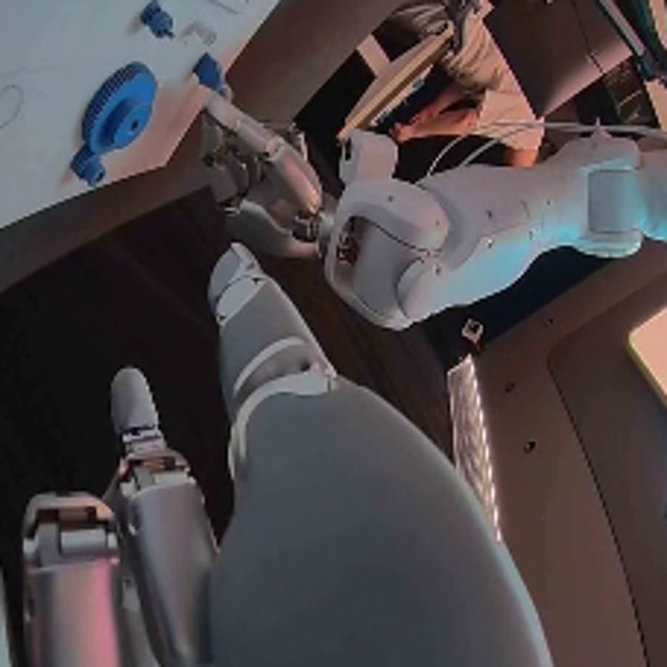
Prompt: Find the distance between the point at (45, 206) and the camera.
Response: The point at (45, 206) sits about 24.4cm away.

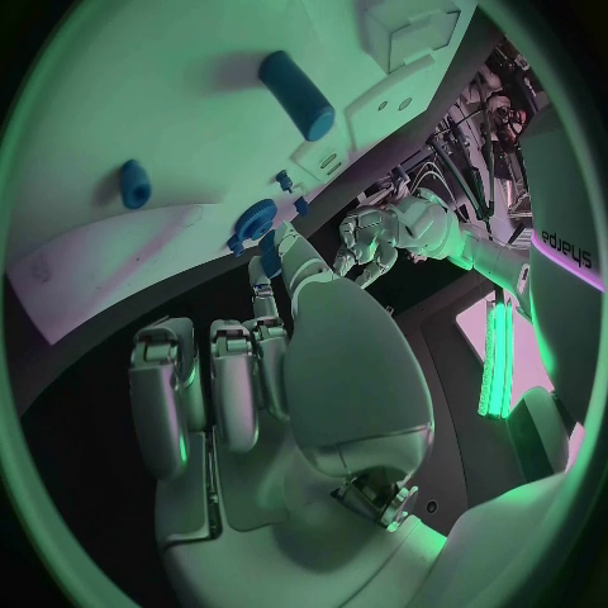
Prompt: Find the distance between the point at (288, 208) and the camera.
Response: The point at (288, 208) sits about 27.2cm away.

